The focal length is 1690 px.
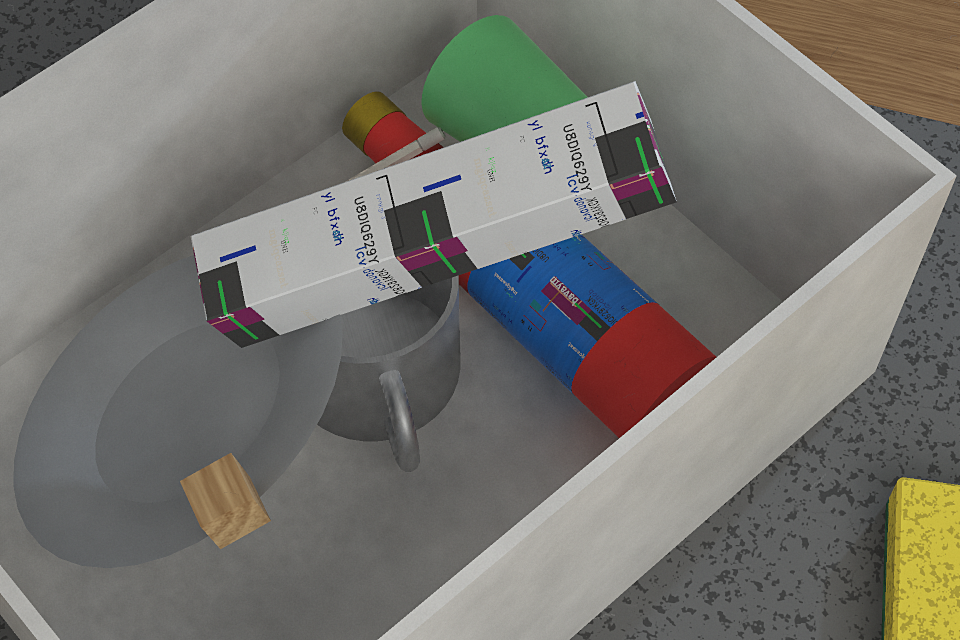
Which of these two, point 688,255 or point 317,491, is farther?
point 688,255

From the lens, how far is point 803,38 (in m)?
1.877

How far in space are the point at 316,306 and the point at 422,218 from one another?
64 millimetres

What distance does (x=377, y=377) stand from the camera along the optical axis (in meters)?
0.774

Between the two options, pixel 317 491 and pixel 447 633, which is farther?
pixel 317 491

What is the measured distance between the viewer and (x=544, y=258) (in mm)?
812

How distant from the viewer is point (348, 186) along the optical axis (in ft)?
2.358

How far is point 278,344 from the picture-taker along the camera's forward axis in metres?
0.762

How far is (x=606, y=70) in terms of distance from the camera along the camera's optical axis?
34.18 inches

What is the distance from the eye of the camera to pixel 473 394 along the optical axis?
84.2 cm

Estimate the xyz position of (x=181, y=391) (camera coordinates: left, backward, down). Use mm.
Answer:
(136, -774, 33)

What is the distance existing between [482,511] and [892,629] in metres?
0.196

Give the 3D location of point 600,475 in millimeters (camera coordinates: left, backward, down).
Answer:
(-45, -637, 58)

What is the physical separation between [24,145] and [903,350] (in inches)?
17.32

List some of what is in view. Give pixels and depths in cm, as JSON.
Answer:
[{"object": "plate", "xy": [160, 420], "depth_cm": 76.8}]

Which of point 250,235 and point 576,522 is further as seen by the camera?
point 250,235

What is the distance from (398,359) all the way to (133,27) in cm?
18.8

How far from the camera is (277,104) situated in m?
0.866
